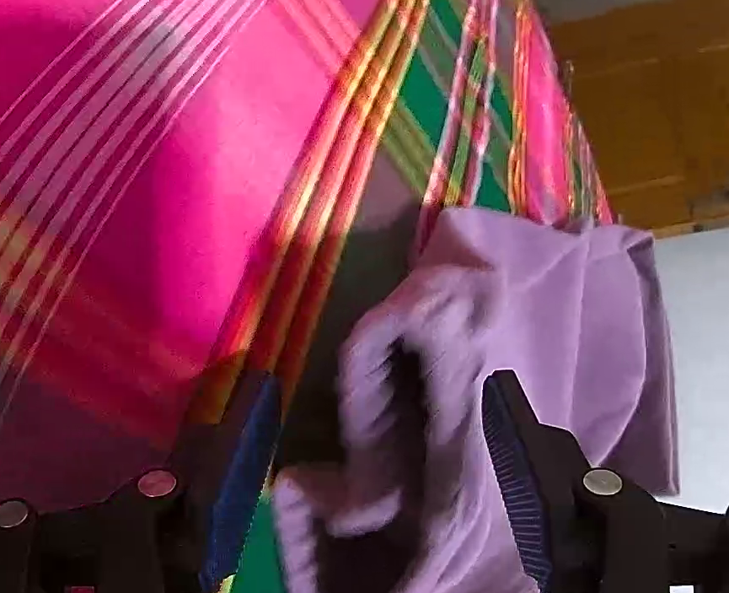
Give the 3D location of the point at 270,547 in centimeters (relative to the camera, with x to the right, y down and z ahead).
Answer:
(-2.9, 7.6, 14.2)

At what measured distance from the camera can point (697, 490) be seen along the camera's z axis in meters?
0.938

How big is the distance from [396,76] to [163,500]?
0.689ft

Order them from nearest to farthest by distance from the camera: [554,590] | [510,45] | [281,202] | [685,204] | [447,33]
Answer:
[554,590]
[281,202]
[447,33]
[510,45]
[685,204]

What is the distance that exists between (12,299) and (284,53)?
126mm

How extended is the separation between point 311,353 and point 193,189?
0.210ft

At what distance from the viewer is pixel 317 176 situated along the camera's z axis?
0.178 metres

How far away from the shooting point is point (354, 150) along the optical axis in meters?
0.197

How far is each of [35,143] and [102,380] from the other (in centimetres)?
5.6

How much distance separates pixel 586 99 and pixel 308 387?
1.525m

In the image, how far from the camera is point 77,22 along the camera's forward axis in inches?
4.15

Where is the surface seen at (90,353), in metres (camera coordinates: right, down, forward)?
(-0.062, 0.014, 0.107)

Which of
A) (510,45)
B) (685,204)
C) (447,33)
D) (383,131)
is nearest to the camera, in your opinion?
(383,131)

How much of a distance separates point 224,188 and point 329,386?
0.237ft

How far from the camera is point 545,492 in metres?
0.081

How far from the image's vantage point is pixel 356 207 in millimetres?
194

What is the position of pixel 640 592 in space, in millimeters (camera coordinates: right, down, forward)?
(36, 41, 55)

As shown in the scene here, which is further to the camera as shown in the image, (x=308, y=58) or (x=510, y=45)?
(x=510, y=45)

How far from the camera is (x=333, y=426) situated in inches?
6.68

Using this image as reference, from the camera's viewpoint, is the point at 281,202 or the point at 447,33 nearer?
the point at 281,202

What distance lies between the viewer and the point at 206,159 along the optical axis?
140 mm

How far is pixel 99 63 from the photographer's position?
0.367ft

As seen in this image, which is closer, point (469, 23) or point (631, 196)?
point (469, 23)
